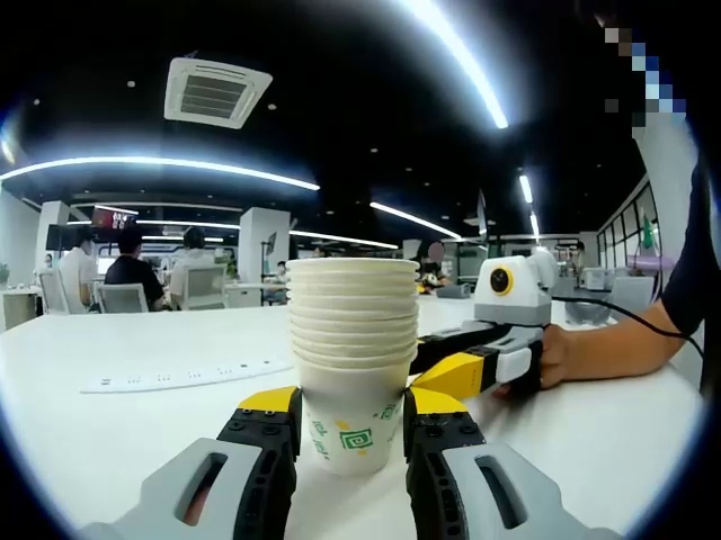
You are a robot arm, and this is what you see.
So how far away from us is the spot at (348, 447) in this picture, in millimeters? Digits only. 106
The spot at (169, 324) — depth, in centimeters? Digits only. 45.9
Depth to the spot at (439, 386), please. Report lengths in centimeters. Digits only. 12.2
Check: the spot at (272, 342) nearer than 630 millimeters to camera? yes
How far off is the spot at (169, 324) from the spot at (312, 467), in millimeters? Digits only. 560
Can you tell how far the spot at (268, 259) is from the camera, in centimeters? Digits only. 425.5
